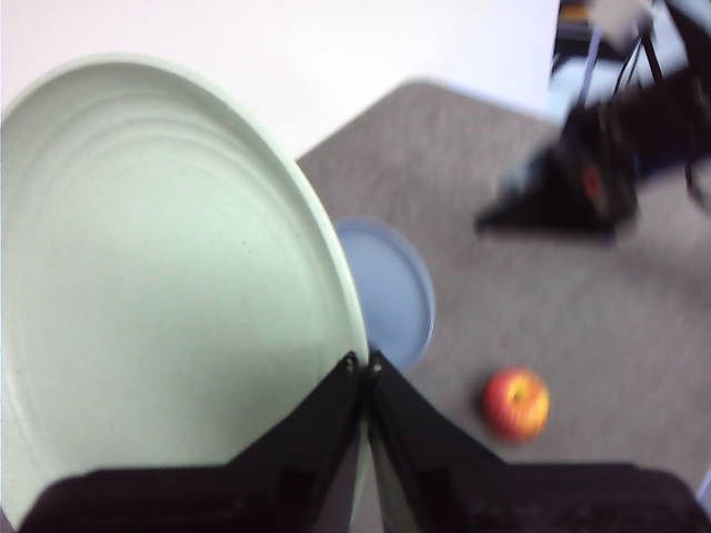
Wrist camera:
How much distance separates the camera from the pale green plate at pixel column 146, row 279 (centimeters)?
approximately 18.2 cm
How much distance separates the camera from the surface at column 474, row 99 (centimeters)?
approximately 107.0 cm
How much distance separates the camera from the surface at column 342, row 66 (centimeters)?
approximately 96.5 cm
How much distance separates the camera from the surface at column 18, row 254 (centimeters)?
approximately 19.5 cm
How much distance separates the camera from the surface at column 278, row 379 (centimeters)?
approximately 16.9 cm
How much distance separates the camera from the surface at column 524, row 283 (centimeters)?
approximately 73.9 cm
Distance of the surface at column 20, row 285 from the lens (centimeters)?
approximately 19.7 cm
